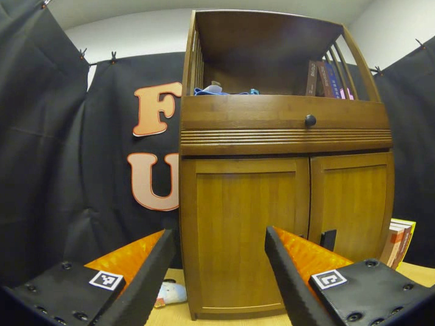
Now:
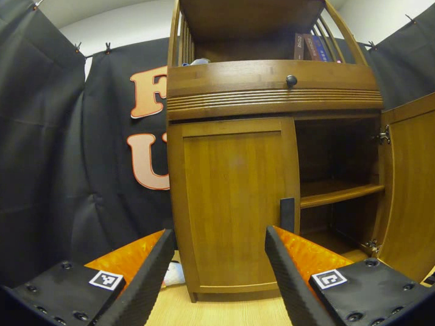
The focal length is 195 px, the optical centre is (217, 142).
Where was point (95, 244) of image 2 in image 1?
[88, 256]
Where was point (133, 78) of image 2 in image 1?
[137, 92]
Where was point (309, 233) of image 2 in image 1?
hidden
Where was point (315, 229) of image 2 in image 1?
hidden
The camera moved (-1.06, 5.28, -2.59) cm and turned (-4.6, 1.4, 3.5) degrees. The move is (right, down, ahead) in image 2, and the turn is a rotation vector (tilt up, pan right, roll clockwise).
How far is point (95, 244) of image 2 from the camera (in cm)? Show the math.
In image 1: (88, 256)
Lens distortion: too large to triangulate
Depth by eye ≈ 75.7 cm
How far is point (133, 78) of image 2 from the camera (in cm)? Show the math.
In image 1: (137, 92)
Lens distortion: too large to triangulate
Depth by eye ≈ 83.4 cm
